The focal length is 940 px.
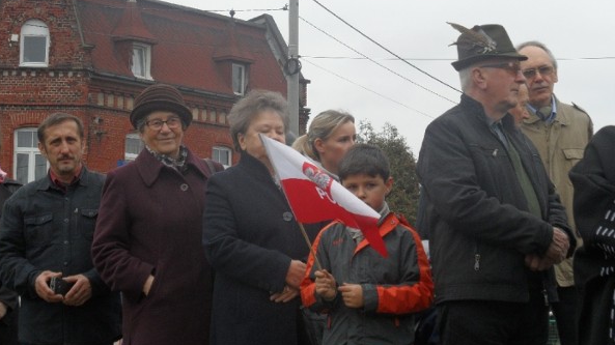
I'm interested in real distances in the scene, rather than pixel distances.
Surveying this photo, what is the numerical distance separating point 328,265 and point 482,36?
4.47 ft

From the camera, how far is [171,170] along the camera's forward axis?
5089mm

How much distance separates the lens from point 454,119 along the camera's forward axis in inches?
175

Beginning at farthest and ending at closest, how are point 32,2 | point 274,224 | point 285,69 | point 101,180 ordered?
point 32,2, point 285,69, point 101,180, point 274,224

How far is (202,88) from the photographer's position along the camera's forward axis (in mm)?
31045

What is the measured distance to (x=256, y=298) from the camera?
15.3 ft

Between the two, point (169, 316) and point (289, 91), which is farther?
point (289, 91)

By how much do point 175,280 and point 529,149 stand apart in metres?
1.93

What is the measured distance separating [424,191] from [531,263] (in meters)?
0.67

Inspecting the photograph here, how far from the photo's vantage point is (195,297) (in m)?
4.94

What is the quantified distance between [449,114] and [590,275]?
102 centimetres

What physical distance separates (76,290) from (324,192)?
1.78 metres

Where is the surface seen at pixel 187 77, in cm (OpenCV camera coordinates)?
(-397, -315, 3096)

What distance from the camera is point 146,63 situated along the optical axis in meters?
30.1

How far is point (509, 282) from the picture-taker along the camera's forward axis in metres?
4.13

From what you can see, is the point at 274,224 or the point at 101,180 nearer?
the point at 274,224

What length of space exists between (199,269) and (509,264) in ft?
5.54

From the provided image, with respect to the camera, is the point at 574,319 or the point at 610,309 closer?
the point at 610,309

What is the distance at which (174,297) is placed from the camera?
16.0 feet

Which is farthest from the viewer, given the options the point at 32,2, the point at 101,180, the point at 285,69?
the point at 32,2

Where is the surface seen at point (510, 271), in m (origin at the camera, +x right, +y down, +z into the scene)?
(0.90, 0.44, 4.14)

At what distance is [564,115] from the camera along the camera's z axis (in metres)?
5.52

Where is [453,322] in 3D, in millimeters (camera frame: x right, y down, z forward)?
(652, 671, 4175)
